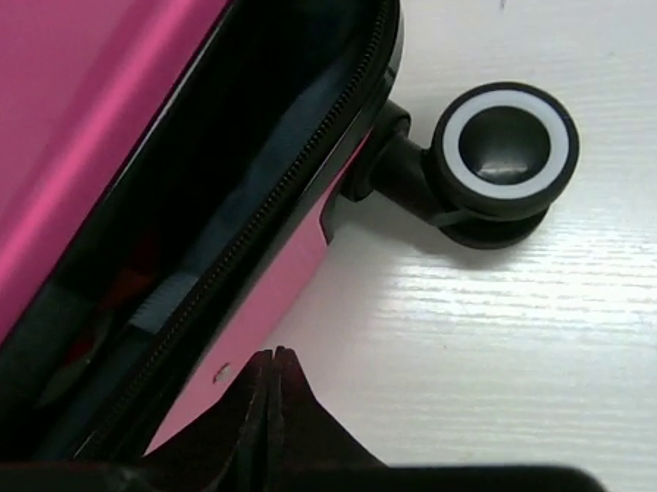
From the viewpoint of this photo, the point at (x=343, y=56) is 16 centimetres away.
As far as I can tell, the open zip at (x=259, y=226) is 15 centimetres from the camera.
The scene depth at the wheel at (x=501, y=153) is 23 centimetres.
The depth of the point at (x=594, y=284) is 25 centimetres.
